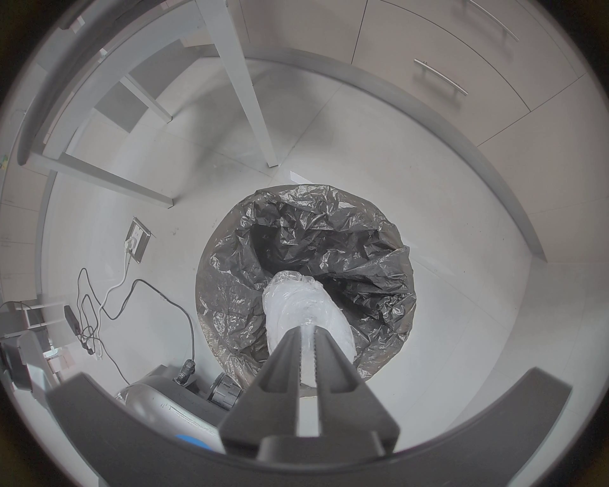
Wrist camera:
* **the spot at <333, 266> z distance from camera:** 188 mm
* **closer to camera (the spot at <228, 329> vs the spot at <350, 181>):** the spot at <228, 329>
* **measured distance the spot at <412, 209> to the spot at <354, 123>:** 310 mm
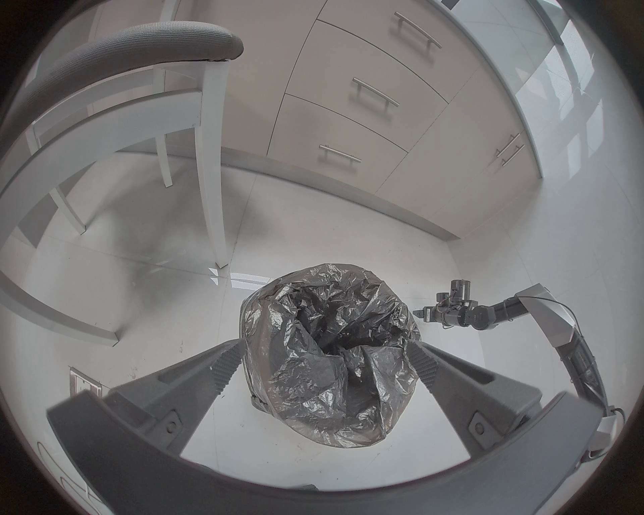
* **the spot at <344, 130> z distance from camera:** 467 mm
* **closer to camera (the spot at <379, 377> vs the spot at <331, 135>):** the spot at <379, 377>
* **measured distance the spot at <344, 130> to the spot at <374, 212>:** 462 mm
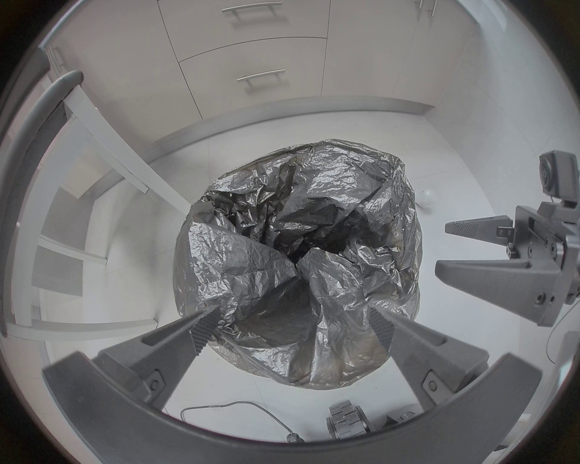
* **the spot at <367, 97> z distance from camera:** 538 mm
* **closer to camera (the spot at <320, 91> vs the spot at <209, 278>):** the spot at <209, 278>
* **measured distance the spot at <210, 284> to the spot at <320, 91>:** 705 mm
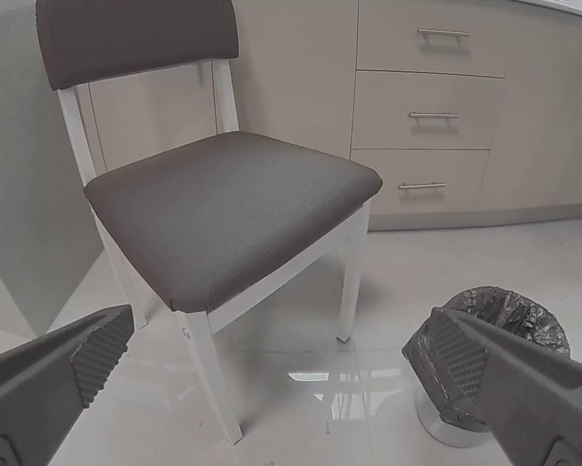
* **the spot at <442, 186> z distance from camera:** 935 mm
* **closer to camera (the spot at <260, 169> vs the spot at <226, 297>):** the spot at <226, 297>
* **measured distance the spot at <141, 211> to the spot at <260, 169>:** 198 mm
